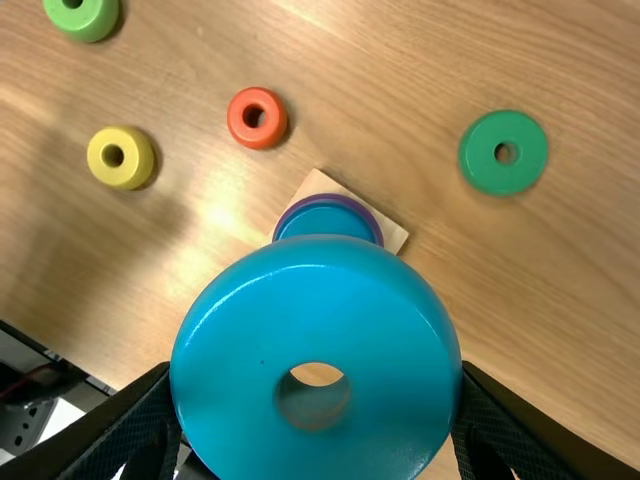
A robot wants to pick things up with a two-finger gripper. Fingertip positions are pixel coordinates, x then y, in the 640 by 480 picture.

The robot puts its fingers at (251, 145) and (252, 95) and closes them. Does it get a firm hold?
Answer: No

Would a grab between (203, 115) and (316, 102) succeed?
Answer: Yes

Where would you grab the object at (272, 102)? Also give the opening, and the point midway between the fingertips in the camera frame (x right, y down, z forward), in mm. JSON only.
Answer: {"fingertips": [[235, 157], [285, 84]], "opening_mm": 65, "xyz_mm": [-40, -90, 289]}

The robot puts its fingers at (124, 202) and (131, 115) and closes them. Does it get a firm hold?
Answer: Yes

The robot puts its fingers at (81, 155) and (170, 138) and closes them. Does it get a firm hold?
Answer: Yes

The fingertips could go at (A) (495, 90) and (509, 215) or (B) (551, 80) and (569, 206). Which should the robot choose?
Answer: A

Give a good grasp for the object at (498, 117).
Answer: [[485, 99], [507, 208]]

